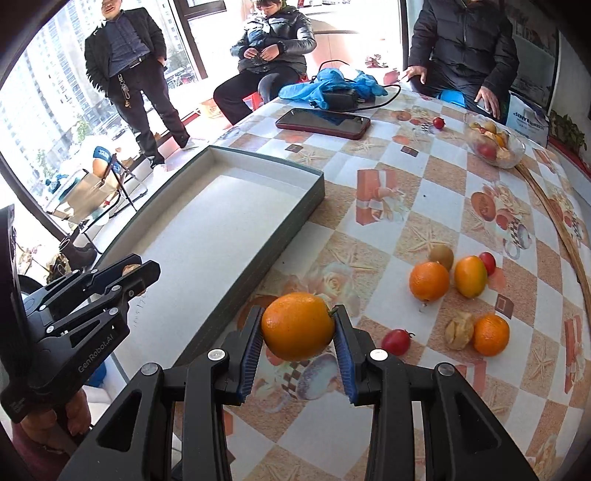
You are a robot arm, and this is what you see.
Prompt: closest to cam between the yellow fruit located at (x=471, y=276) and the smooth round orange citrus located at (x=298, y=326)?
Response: The smooth round orange citrus.

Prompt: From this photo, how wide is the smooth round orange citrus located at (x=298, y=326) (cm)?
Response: Around 3.3 cm.

